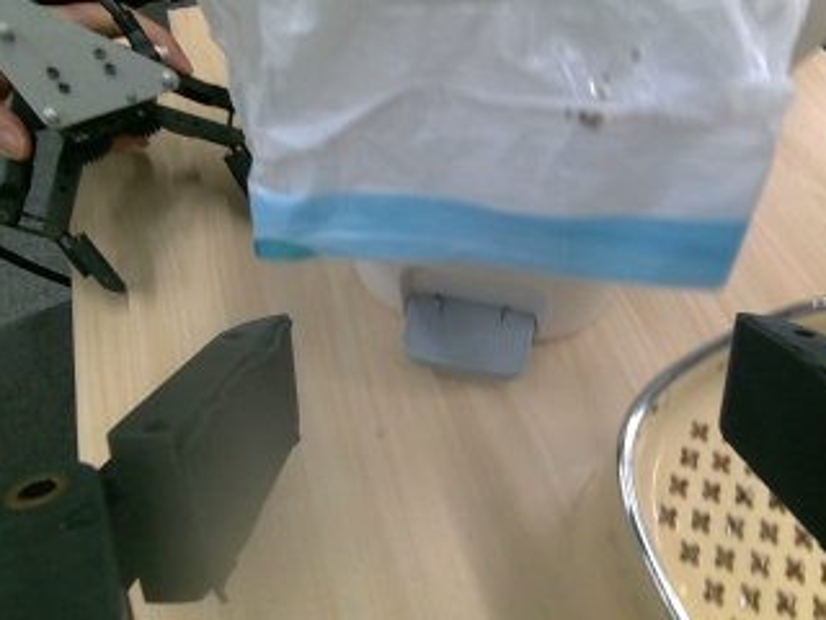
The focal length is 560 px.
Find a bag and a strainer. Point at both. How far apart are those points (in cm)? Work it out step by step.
Bag: pixel (520, 135), depth ≈ 14.1 cm
Strainer: pixel (736, 564), depth ≈ 18.0 cm
Difference across the image ≈ 14.6 cm
Depth difference = 18.0 - 14.1 = 3.9 cm
Straight-line distance = sqrt(difference across the image^2 + depth difference^2) = sqrt(14.6^2 + 3.9^2) = 15.1 cm
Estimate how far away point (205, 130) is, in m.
0.331
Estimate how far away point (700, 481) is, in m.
0.192
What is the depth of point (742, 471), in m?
0.194
